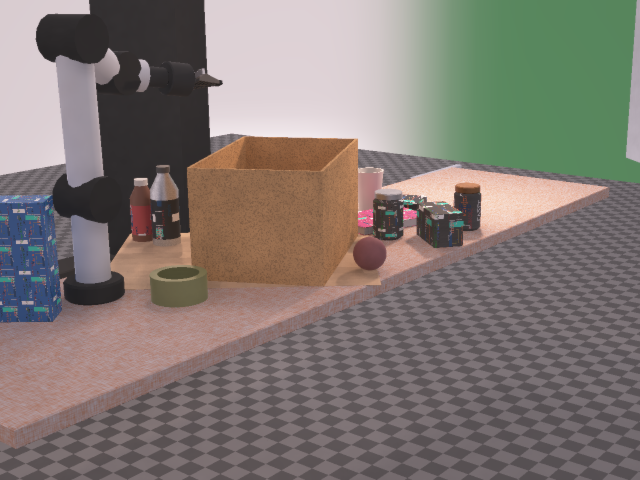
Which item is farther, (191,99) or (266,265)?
(191,99)

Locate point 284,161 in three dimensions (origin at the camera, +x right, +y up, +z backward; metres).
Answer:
(-0.079, 0.176, -2.167)

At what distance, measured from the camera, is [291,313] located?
1.682 metres

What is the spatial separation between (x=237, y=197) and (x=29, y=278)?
406 millimetres

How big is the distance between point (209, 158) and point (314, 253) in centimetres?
30.6

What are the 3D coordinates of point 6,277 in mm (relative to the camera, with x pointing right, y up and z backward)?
(-529, -63, -1636)

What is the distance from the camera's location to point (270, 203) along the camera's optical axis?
1.803 m

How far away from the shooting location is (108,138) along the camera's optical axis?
3390mm

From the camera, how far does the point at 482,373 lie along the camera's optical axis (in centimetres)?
322.9

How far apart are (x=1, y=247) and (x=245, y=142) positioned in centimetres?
70.2

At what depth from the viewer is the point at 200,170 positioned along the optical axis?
5.953ft

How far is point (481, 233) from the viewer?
2.189m

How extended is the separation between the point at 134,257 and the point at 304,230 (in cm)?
43.2

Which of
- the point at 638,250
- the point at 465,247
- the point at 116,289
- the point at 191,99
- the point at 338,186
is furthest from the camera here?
the point at 638,250

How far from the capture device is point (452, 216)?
2065 millimetres

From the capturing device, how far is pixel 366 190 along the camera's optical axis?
236.9cm

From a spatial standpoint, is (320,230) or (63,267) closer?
(320,230)
